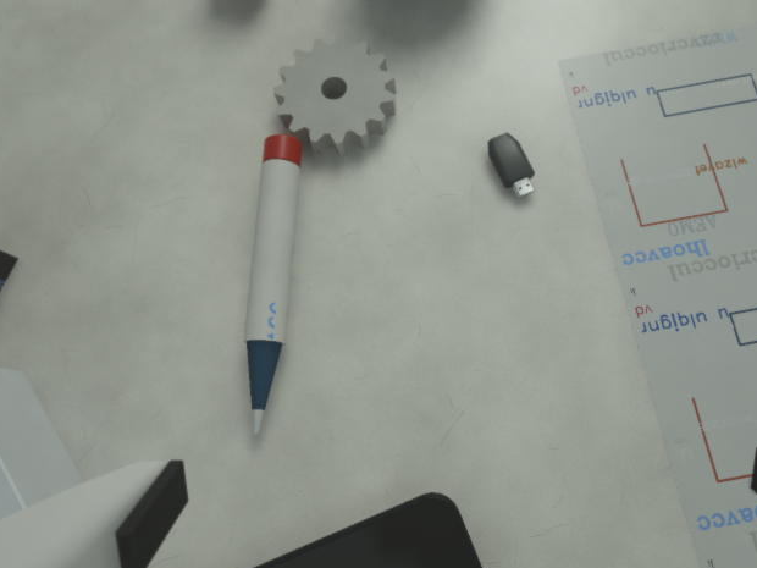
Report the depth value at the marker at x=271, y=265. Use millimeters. 228 mm.
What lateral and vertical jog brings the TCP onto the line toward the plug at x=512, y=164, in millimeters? Right 35 mm, up 49 mm.
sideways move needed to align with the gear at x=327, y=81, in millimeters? Left 46 mm.
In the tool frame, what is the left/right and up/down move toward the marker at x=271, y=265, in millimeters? Left 65 mm, up 9 mm.
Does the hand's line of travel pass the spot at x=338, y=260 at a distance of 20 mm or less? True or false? False.
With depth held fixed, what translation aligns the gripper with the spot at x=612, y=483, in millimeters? Right 68 mm, down 70 mm.
